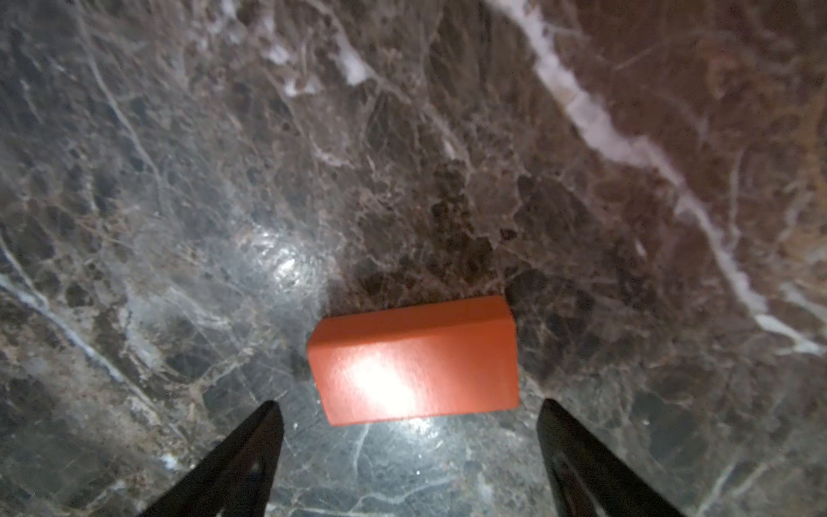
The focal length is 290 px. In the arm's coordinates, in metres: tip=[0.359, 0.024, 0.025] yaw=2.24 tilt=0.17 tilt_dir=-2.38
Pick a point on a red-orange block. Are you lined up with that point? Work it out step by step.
Red-orange block: at (414, 358)
Going straight down, the gripper lands at: (406, 415)
Offset right in the image: about 0.003 m
Offset up in the image: about 0.025 m
Image right, in the arm's axes = (cos(yaw), sin(yaw)) = (cos(2.24), sin(2.24)) = (-0.620, 0.784)
Image up, in the arm's axes = (-sin(yaw), cos(yaw)) = (-0.784, -0.620)
Move = offset right * image right + offset up * image up = 0.003 * (-0.620, 0.784) + 0.025 * (-0.784, -0.620) = (-0.021, -0.013) m
Goal = tip + move = (0.359, 0.024) + (-0.021, -0.013) = (0.338, 0.011) m
Distance to move = sqrt((-0.021)^2 + (-0.013)^2) = 0.025 m
Lined up (within 0.02 m)? 0.025 >= 0.02, so no
